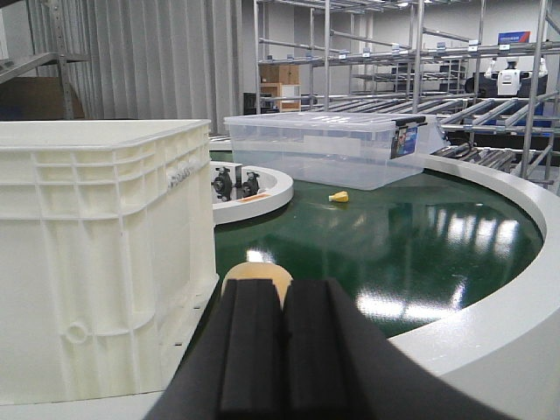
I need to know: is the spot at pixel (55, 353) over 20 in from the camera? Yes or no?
no

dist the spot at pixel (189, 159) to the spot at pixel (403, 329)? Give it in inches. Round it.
Roughly 11 in in a straight line.

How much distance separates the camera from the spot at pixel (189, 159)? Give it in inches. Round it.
It's roughly 18 in from the lens.

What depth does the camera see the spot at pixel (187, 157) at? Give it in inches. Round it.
The camera is 18 in from the spot at pixel (187, 157).

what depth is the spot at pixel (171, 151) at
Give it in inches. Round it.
The depth is 16 in.

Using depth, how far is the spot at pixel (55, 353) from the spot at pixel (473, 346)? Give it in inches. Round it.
Approximately 13 in.

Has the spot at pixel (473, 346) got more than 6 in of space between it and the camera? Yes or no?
yes

